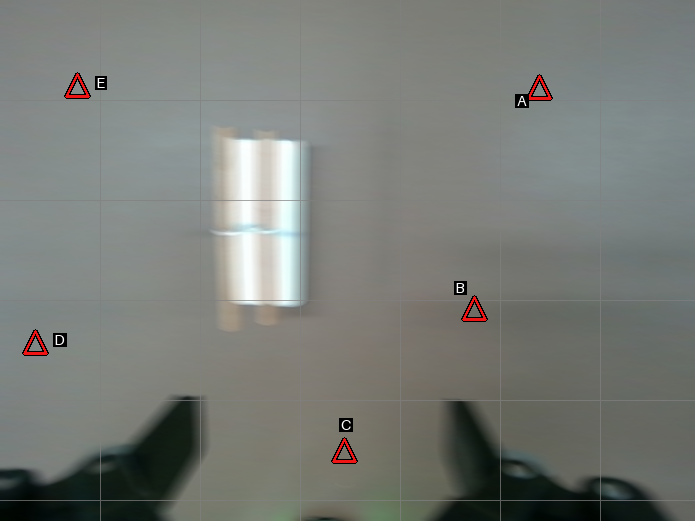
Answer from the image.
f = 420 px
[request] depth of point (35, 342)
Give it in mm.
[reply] 668 mm
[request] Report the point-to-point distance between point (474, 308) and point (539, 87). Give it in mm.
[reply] 319 mm
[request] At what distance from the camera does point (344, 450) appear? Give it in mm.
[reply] 670 mm
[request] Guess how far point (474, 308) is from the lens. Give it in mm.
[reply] 621 mm
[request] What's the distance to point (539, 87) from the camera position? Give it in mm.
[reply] 567 mm
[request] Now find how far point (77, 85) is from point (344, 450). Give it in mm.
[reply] 679 mm
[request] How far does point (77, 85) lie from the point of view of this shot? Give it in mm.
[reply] 599 mm
